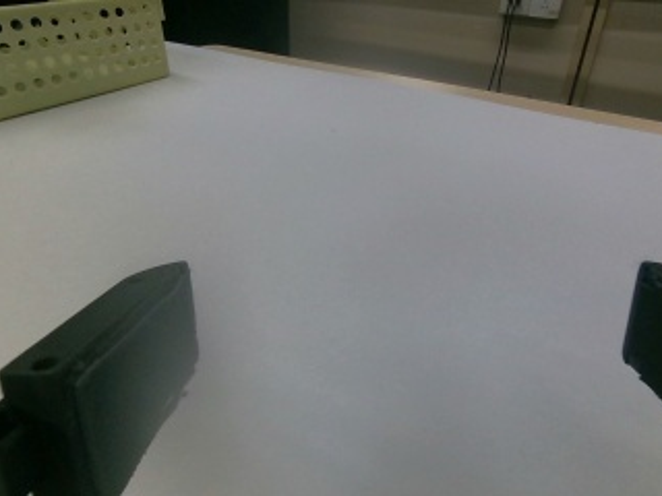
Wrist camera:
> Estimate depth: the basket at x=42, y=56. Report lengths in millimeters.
405 millimeters
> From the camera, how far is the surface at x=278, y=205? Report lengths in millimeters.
271 millimeters
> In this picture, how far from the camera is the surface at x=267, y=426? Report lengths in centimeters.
15.4 centimeters
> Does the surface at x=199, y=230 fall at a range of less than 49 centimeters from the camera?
yes
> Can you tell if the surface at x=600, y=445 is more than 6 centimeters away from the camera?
yes
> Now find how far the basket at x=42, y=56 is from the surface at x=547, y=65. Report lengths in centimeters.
133.3 centimeters
